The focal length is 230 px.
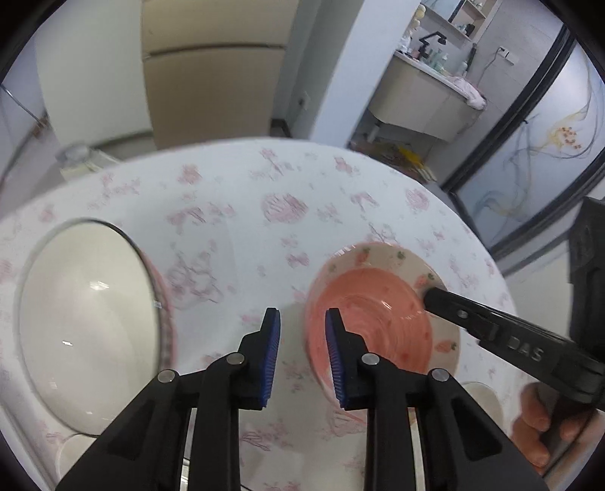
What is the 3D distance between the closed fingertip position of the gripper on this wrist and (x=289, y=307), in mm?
55

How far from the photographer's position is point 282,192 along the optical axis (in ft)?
0.776

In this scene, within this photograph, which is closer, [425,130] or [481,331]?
[481,331]

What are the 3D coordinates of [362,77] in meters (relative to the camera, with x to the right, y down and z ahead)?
(0.274, -0.813, 0.812)

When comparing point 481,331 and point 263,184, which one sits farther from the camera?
point 263,184

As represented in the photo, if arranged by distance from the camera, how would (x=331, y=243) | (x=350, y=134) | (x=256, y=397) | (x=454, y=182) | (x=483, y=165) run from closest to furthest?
1. (x=256, y=397)
2. (x=331, y=243)
3. (x=350, y=134)
4. (x=483, y=165)
5. (x=454, y=182)

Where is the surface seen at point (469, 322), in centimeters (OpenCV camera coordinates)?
(10.7, 4.3, 11.5)

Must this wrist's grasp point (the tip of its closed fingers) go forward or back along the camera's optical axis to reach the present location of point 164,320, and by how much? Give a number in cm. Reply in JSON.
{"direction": "back", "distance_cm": 3.9}

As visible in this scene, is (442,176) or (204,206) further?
(442,176)

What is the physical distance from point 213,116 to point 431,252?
3.008ft

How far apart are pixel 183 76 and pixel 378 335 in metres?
0.926

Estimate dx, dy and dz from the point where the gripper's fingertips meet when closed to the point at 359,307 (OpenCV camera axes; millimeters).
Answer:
(46, 7, 47)

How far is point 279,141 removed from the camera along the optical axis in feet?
0.906

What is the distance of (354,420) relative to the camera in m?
0.150

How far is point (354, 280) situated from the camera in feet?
0.539

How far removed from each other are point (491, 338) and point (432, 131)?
1.598 meters

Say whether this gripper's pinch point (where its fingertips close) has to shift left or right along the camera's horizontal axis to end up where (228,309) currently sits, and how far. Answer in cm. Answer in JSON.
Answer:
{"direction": "left", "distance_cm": 5.7}

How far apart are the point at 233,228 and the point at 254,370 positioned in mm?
152

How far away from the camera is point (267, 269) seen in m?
0.195

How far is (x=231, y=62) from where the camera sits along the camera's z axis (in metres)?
0.571

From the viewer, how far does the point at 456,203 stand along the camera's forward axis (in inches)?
62.85

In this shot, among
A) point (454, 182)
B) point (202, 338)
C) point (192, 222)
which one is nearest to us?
point (202, 338)

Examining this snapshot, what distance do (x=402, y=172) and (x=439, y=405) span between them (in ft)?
6.112

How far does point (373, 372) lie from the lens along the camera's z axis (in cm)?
6.9

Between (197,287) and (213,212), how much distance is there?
0.075 m

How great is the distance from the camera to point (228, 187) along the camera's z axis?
22.3cm

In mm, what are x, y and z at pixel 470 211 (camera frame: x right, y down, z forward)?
(1361, -352, 1498)
